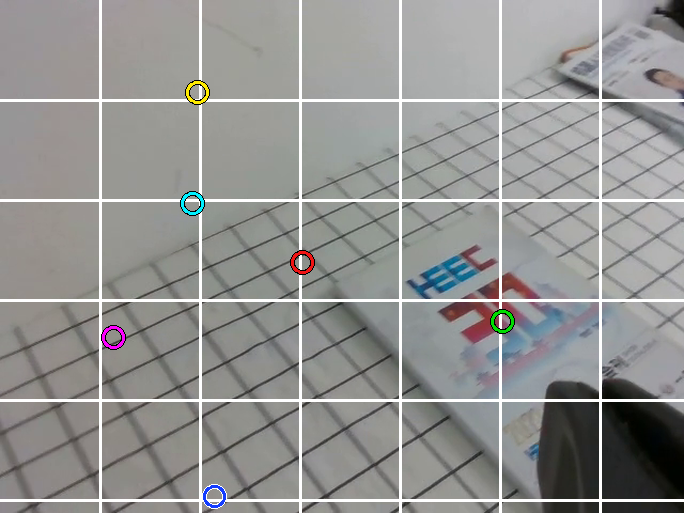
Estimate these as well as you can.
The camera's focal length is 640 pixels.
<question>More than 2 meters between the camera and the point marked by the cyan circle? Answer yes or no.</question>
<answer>No.</answer>
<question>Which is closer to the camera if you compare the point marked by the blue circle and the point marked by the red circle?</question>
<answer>The point marked by the blue circle.</answer>
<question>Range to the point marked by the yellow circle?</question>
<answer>0.601 meters.</answer>
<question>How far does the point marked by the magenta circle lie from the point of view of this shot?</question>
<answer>0.622 meters.</answer>
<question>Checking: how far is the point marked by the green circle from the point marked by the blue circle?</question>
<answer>0.310 meters.</answer>
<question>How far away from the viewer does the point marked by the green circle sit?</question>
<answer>0.628 meters.</answer>
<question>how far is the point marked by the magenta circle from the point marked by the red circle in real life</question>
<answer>0.204 meters.</answer>
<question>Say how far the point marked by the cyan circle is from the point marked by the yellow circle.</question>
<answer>0.127 meters.</answer>
